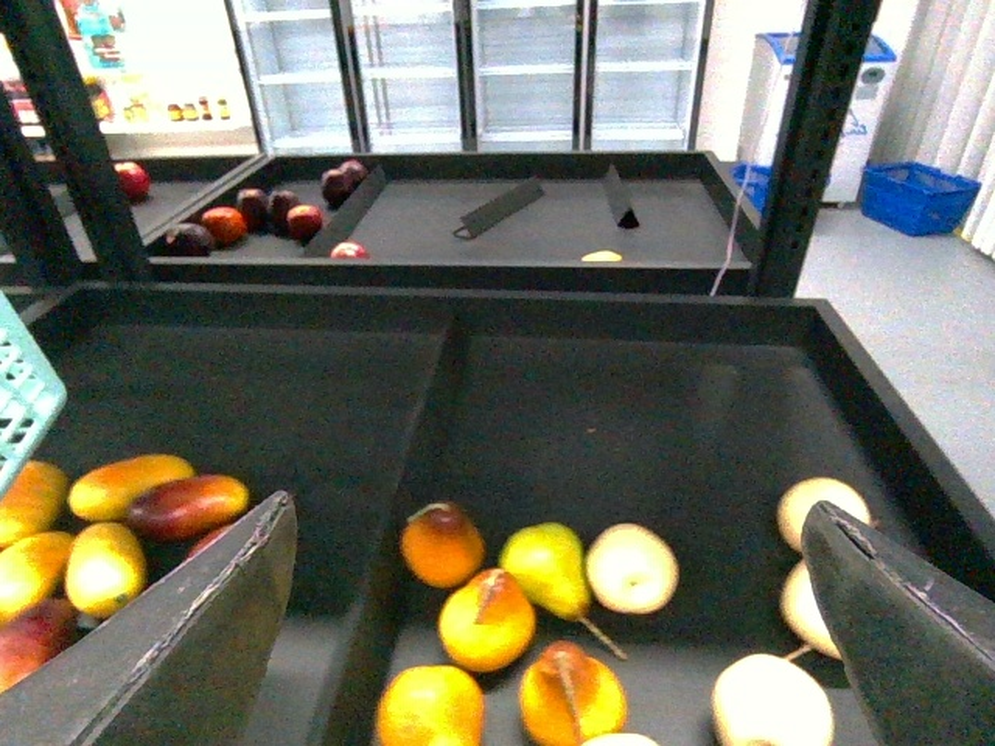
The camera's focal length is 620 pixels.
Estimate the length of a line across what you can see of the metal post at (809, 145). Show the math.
Physical size ≈ 7.6 cm
Endpoints: (779, 136), (834, 153)
Size in pixels = √((834 − 779)² + (153 − 136)²) = 58 px
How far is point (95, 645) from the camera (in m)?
0.066
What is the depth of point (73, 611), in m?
0.536
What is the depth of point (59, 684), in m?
0.061
